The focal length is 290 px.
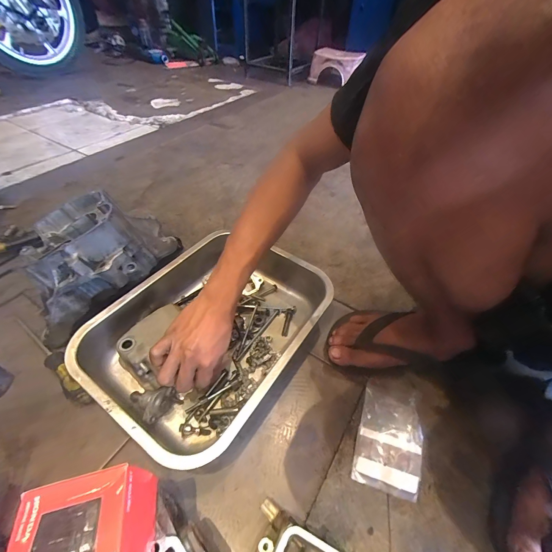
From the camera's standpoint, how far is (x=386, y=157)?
0.142 meters

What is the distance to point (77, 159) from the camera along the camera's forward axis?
38.66 inches

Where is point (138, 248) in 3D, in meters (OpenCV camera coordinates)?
(-0.216, -0.043, 0.449)

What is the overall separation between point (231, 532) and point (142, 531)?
0.114 meters

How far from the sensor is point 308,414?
403mm

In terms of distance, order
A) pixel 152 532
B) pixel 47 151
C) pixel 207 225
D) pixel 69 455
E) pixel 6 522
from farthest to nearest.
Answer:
pixel 47 151 → pixel 207 225 → pixel 69 455 → pixel 6 522 → pixel 152 532

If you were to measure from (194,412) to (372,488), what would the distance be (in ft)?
0.791

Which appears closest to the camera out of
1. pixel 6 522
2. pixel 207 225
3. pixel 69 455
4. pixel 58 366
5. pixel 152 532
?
pixel 152 532

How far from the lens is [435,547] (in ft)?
1.026

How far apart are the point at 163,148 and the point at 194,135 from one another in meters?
0.172

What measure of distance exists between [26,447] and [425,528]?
496 millimetres

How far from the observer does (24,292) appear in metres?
0.541

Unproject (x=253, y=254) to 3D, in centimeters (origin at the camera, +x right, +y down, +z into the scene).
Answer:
(-3.1, -2.9, 38.3)

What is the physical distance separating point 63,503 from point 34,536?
0.021m

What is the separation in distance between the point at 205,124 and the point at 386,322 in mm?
1138

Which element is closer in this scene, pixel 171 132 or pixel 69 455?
pixel 69 455

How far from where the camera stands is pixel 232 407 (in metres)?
0.399

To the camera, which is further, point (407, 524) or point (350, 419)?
point (350, 419)

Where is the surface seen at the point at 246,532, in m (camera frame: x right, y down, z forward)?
(-0.032, 0.283, 0.316)

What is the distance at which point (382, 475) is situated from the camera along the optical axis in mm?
346

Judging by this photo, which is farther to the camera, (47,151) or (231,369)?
(47,151)

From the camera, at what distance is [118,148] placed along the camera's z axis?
3.335ft

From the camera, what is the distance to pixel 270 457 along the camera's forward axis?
0.369m
